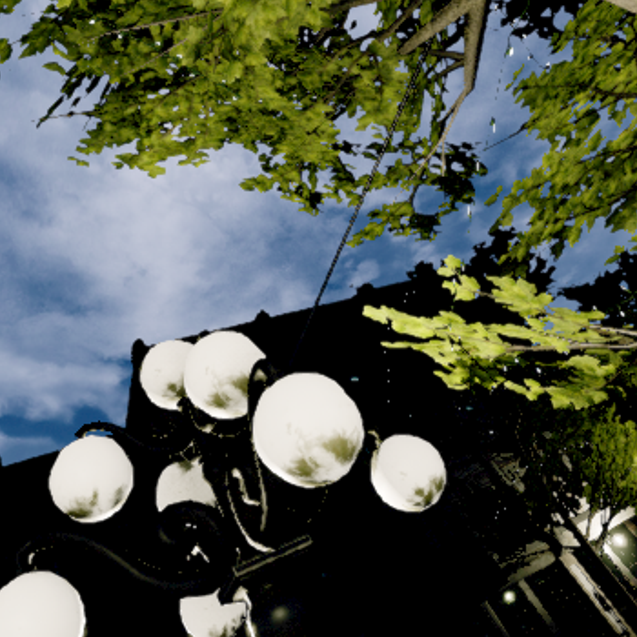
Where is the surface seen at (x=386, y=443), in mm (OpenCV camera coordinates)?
(214, 425, 2134)

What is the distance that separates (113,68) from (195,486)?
279cm

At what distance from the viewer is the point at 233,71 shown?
260 centimetres

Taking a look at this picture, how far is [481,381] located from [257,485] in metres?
2.25

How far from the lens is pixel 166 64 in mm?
3622

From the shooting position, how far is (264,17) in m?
2.50

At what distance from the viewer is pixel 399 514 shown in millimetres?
19654

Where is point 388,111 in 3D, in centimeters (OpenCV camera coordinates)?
(45, -141, 398)

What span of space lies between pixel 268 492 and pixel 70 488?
0.59 m

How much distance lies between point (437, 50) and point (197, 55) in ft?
5.38

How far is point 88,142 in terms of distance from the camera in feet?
13.7

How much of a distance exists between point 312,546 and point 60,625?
75 centimetres

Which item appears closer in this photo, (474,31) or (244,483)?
(244,483)

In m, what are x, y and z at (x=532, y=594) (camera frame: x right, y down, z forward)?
(6.11, 8.13, 19.48)

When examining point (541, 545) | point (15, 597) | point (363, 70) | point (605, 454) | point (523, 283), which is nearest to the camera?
point (15, 597)

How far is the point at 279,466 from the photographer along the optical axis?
1292mm

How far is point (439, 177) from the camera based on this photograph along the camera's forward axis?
4947mm

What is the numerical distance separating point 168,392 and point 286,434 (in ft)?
2.81

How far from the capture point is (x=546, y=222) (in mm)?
3288

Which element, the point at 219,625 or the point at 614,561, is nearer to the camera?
the point at 219,625

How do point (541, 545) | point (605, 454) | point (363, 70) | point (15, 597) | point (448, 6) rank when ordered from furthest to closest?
point (541, 545)
point (605, 454)
point (363, 70)
point (448, 6)
point (15, 597)

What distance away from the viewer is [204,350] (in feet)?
5.28
